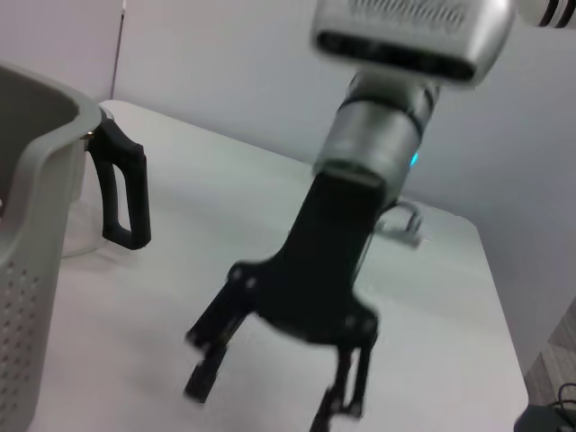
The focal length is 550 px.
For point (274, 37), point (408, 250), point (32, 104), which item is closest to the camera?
point (32, 104)

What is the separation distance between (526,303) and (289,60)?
1.764 ft

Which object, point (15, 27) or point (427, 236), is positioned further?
point (427, 236)

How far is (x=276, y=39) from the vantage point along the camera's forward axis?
795 mm

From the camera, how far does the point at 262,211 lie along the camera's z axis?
0.656 m

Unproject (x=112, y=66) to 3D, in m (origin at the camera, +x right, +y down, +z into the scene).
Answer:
(-0.257, -0.232, 0.834)

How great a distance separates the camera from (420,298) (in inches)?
22.94

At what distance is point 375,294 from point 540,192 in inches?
15.53

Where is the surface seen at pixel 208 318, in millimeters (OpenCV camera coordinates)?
(-42, 55, 308)

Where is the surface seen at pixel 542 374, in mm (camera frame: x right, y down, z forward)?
(954, 572, 2037)

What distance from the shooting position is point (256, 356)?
43.2 centimetres

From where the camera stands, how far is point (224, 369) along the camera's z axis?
411mm

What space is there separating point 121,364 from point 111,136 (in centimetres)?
17.5

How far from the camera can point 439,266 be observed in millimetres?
659

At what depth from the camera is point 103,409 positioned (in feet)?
1.152

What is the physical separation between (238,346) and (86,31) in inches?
20.07

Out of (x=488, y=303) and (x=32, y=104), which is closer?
(x=32, y=104)

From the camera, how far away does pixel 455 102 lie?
2.556 feet

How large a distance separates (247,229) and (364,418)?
263mm

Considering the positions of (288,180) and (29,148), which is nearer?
(29,148)

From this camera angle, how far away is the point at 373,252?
2.111ft

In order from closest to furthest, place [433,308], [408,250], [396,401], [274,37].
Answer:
[396,401]
[433,308]
[408,250]
[274,37]

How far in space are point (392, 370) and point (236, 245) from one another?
0.671 feet
